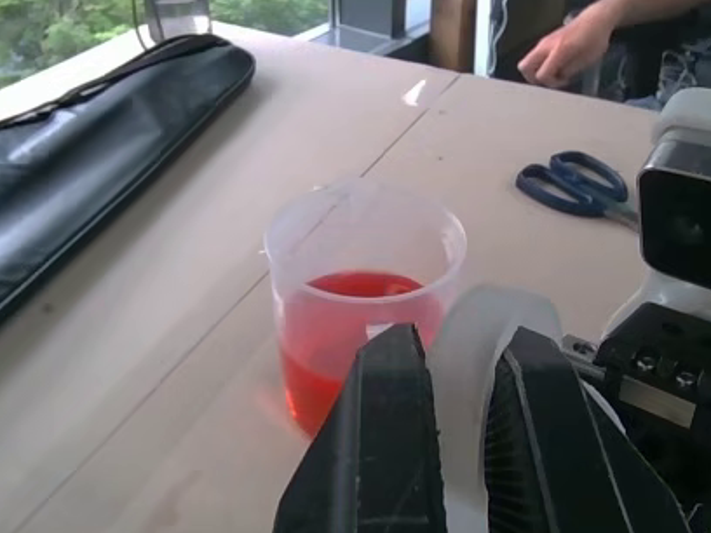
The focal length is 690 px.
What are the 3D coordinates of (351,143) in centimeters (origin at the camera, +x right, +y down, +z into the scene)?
(-0.2, -10.1, 58.1)

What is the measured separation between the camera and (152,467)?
32.6cm

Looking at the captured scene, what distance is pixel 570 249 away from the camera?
0.464 metres

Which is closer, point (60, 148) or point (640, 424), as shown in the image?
point (640, 424)

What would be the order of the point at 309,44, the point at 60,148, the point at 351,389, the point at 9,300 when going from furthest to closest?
the point at 309,44, the point at 60,148, the point at 9,300, the point at 351,389

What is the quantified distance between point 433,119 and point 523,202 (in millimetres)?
149

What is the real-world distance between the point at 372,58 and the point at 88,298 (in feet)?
1.386

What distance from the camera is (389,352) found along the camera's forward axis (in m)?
0.083

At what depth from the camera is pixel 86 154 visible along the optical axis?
504 mm

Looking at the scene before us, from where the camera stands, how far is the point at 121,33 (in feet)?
2.329

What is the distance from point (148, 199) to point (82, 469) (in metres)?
0.231

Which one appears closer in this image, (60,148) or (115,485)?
(115,485)

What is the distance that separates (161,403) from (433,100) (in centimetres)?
40.6

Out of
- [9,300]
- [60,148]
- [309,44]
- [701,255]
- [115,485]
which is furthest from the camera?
[309,44]

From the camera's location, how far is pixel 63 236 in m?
0.436

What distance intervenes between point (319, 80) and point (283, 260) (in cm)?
38.8

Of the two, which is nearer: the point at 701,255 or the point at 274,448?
the point at 701,255

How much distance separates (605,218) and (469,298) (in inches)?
16.96

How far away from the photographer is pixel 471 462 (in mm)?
93

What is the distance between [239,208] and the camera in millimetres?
501

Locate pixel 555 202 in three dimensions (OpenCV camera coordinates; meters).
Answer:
(0.147, -0.046, 0.500)

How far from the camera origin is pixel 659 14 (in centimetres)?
93.0

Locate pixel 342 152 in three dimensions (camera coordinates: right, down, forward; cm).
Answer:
(-0.9, -9.1, 56.8)
